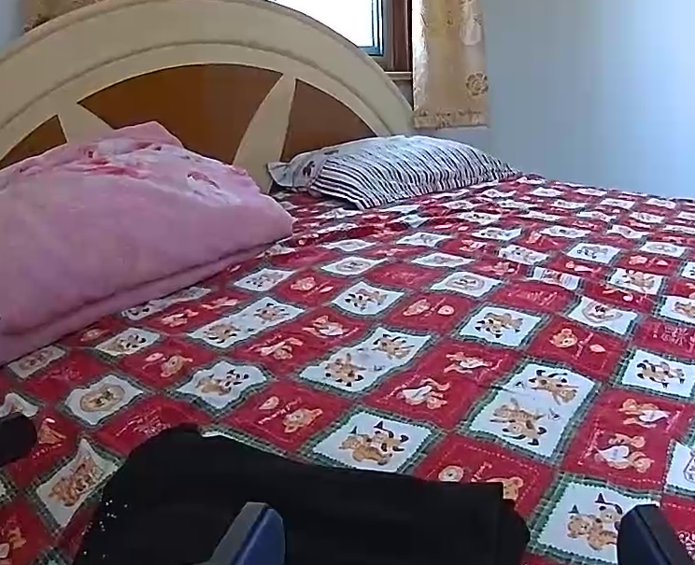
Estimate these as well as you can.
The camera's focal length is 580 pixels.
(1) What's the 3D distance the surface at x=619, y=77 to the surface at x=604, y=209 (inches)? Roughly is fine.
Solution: Approximately 49 inches.
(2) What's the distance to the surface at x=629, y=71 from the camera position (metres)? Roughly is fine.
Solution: Approximately 2.05 metres.
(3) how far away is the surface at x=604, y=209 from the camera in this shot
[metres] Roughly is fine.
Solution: Approximately 1.20 metres.
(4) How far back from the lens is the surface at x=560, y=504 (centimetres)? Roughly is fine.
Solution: Approximately 37 centimetres.
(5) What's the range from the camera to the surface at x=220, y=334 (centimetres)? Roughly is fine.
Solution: Approximately 69 centimetres.
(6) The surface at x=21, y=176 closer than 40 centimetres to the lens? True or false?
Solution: False.
